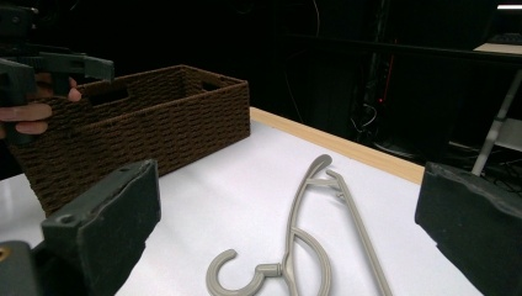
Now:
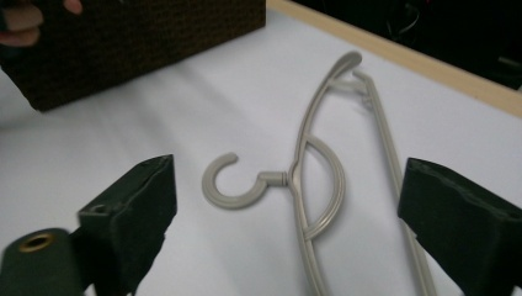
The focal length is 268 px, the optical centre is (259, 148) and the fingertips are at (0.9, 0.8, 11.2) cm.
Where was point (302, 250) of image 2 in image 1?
out of view
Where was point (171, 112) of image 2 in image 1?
[178, 213]
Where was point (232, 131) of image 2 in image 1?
[230, 228]
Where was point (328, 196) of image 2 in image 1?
[317, 283]
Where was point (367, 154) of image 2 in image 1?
[346, 242]
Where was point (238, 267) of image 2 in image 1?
out of view
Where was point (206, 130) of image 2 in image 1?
[207, 229]
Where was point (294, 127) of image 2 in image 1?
[283, 221]
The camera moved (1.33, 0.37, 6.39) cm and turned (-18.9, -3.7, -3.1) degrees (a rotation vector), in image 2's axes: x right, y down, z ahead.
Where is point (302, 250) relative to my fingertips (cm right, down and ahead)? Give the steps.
Same point in image 1: out of view, so can't triangulate
Depth ≈ 21.8 cm
Right of the camera = (x - centre x) * depth / focal length = (302 - 259) * 21.8 / 268 = 3.5 cm
Down from the camera = (y - centre y) * depth / focal length = (250 - 148) * 21.8 / 268 = 8.3 cm
Offset = (right, down, depth) - fingertips = (3.5, 8.3, 21.8) - (0.9, 0.8, 11.2) = (2.6, 7.5, 10.6) cm
Between the fingers? no
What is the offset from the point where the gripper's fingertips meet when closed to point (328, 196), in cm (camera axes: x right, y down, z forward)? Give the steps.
Same point in image 1: (317, 283)
Lens distortion: small
Without the rotation = (317, 283) rotated by (18.9, 3.7, 3.1) degrees = (324, 189)
Parallax in y = 189 - 196 = -7 px, too small to triangulate
Depth ≈ 25.1 cm
Right of the camera = (x - centre x) * depth / focal length = (328 - 259) * 25.1 / 268 = 6.5 cm
Down from the camera = (y - centre y) * depth / focal length = (196 - 148) * 25.1 / 268 = 4.5 cm
Offset = (right, down, depth) - fingertips = (6.5, 4.5, 25.1) - (0.9, 0.8, 11.2) = (5.6, 3.7, 13.9) cm
Between the fingers? no
